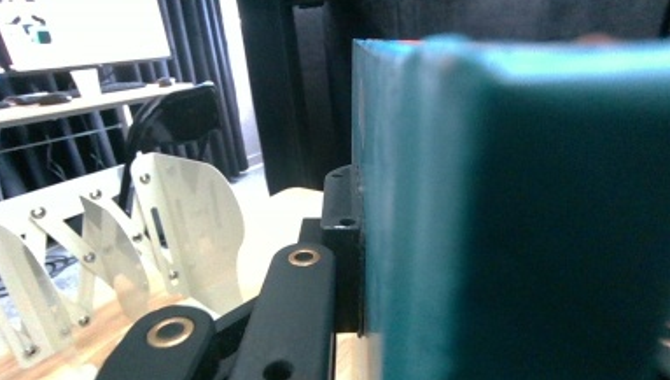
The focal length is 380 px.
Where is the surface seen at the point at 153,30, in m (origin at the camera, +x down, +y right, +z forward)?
(-0.737, -0.841, 1.758)

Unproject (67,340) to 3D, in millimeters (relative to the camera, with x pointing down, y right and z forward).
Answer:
(128, -228, 327)

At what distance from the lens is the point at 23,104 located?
1.359 meters

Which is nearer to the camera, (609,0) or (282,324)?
(282,324)

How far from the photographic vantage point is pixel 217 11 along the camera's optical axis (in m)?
2.225

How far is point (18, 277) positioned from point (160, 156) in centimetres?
14.7

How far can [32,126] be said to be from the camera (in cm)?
167.7

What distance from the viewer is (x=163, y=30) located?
1783mm

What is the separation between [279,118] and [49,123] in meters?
1.070

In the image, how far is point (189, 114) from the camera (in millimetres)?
1074

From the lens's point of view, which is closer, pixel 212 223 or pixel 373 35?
pixel 212 223

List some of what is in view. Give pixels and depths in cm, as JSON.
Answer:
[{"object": "monitor", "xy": [77, 20], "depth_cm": 155.0}, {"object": "rack", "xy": [104, 239], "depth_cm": 32.9}]

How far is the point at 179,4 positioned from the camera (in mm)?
2054

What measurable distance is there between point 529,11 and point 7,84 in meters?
1.899

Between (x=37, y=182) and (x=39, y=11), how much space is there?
733 mm

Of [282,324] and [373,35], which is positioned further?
[373,35]

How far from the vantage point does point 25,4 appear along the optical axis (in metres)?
1.426

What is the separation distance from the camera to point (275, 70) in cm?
148.7
